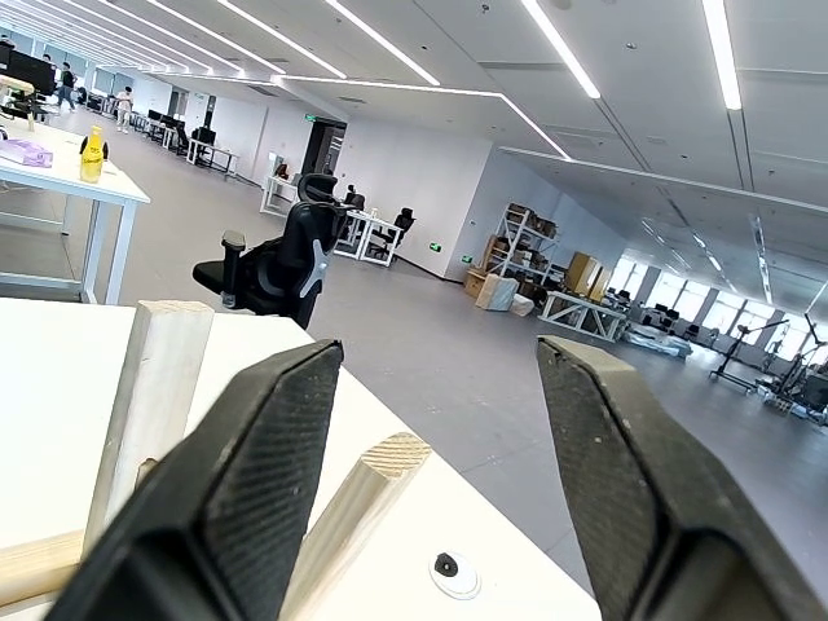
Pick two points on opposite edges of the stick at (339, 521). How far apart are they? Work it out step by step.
Real span ≈ 2.2 cm
Endpoints: (324, 511), (366, 541)
Span in the image = √((366 − 324)² + (541 − 511)²) = 52 px
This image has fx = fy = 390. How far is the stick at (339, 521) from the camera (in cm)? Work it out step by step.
Depth = focal length × real span ÷ span in the image = 390 × 2.2 ÷ 52 = 16.5 cm
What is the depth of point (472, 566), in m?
0.437
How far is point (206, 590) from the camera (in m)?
0.062
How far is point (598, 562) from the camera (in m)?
0.065
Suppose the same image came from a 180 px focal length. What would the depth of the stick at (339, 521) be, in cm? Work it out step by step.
Depth = focal length × real span ÷ span in the image = 180 × 2.2 ÷ 52 = 7.6 cm
